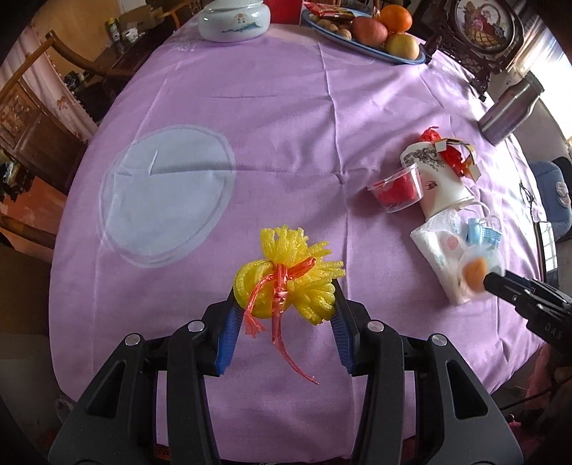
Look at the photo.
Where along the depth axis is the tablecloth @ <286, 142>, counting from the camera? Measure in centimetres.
22.0 cm.
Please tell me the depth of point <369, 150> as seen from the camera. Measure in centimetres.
That's 22.7 cm.
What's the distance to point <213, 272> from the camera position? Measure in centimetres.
Maybe 17.3 cm.
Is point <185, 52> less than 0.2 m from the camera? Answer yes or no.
no
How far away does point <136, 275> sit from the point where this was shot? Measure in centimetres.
About 16.3 cm.
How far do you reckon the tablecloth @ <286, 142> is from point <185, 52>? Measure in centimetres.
approx 30.1 cm
